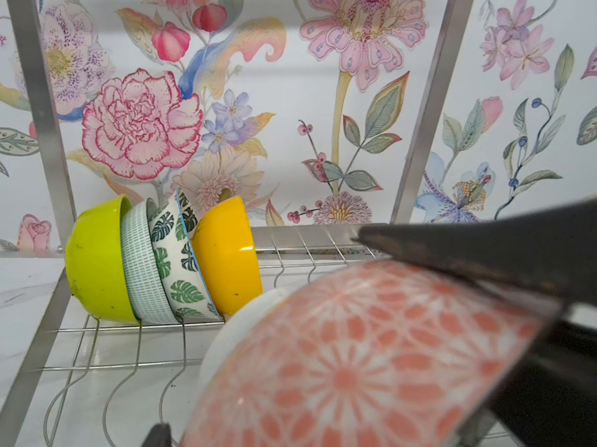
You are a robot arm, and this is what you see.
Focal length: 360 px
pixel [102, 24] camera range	15.6 inches
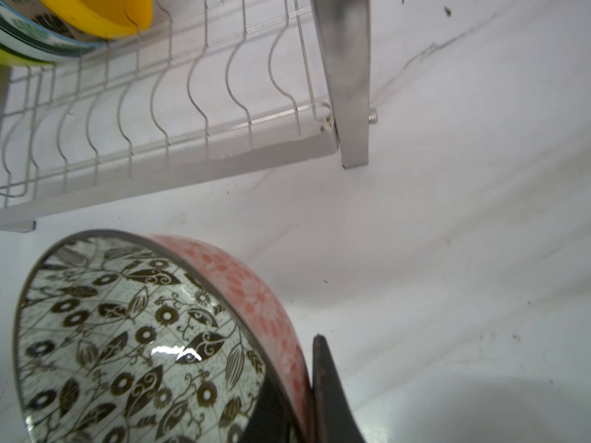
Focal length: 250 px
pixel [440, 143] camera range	7.4 inches
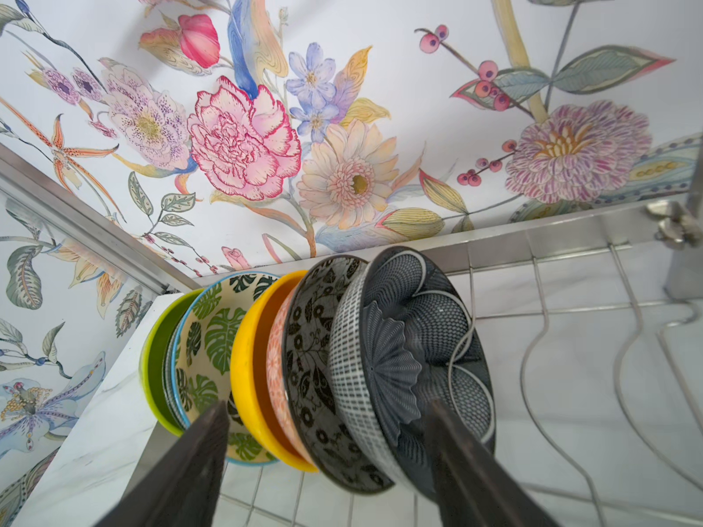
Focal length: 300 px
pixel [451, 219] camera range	12.8 inches
